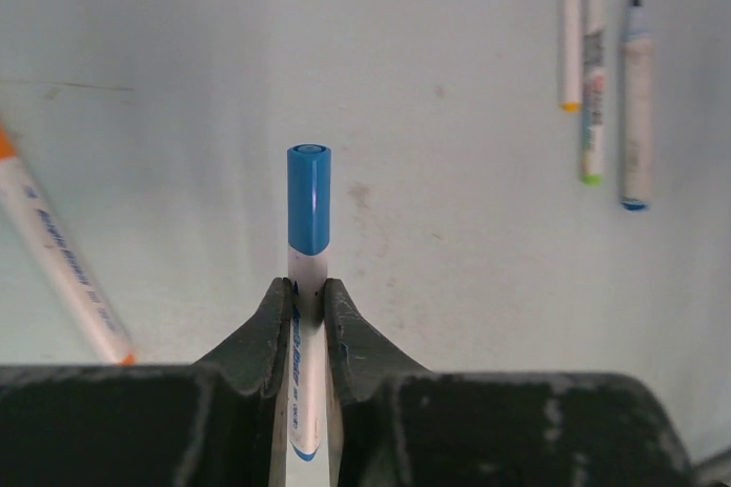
Input: Quick check: the blue pen cap at 308,156 wider than 1in?
(A) No
(B) Yes
Output: (A)
Input: Give me the longest visible dimension of the blue pen cap at 308,156. (Unit: inches)
Output: 1.2in.
